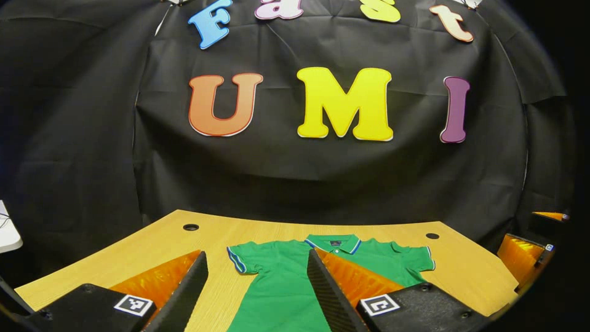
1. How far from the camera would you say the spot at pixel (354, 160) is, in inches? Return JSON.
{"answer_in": 26.4}
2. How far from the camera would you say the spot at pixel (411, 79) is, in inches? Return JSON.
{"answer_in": 23.5}
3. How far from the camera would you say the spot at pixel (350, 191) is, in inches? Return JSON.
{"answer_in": 27.5}
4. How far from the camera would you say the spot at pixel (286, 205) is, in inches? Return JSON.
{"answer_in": 28.1}
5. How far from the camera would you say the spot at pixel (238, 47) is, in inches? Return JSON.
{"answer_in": 24.8}
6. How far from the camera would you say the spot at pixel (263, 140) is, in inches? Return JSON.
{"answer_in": 26.5}
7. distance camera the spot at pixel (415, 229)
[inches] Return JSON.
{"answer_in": 25.2}
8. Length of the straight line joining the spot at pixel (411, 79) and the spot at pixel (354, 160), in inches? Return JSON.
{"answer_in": 17.3}
